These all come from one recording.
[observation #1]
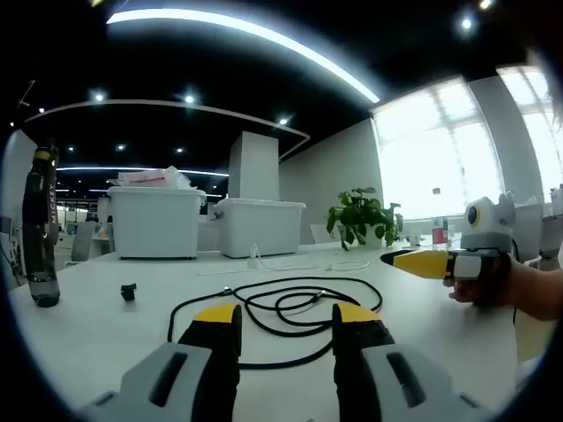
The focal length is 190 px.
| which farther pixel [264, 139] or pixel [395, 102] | Pixel [264, 139] |
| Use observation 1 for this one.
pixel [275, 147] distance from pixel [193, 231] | 10.5 ft |
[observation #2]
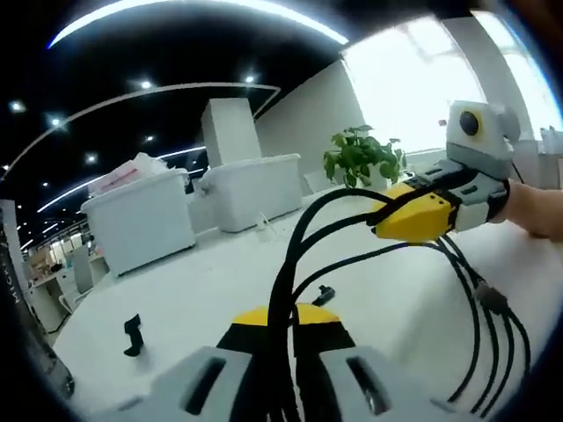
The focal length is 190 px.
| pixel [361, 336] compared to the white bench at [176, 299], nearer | Pixel [361, 336] |
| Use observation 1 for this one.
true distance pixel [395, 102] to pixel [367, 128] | 2.3 ft |
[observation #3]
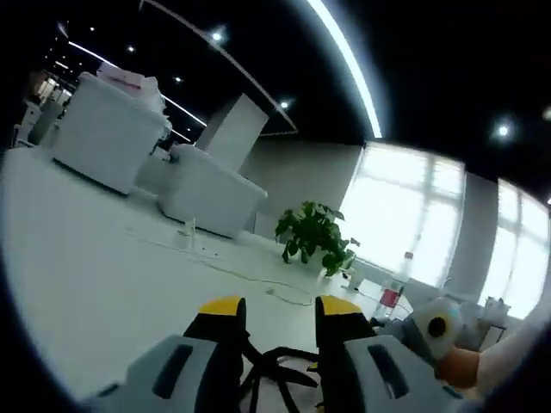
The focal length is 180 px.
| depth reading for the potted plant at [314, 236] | 2.6 ft |
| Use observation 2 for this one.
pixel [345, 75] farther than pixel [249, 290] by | 6.3 ft |
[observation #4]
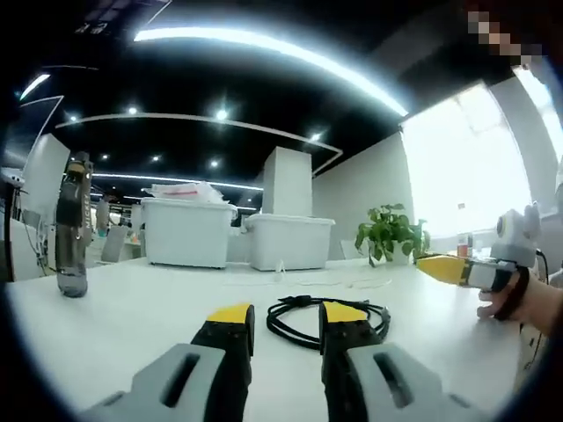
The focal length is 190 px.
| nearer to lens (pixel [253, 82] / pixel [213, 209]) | Pixel [213, 209] |
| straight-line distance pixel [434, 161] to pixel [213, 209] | 8.9 ft |
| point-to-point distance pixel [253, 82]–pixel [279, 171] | 5.5 ft |
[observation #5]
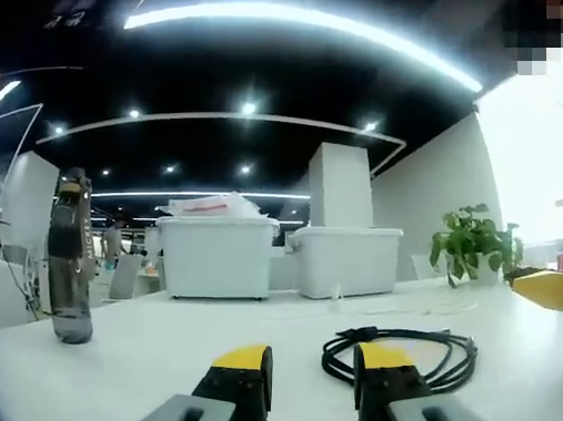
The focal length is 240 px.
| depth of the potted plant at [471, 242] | 2.1 ft |
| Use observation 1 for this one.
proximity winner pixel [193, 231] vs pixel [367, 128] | Pixel [193, 231] |
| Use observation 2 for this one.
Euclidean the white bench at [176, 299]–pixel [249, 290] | 0.4 ft |
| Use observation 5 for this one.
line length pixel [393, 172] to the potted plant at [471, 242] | 12.3 ft |
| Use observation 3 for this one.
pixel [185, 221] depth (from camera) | 1.9 ft |
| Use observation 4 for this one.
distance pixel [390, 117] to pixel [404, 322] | 11.1 ft |
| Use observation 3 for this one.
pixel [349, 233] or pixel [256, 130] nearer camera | Pixel [349, 233] |
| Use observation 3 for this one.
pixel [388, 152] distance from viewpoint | 8.0 ft |
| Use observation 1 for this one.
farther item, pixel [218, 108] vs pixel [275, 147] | Pixel [275, 147] |
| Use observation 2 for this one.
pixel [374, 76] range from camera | 6.1 ft |
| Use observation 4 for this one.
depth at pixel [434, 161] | 6.2 ft |
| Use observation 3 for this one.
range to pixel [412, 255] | 1.6 ft |
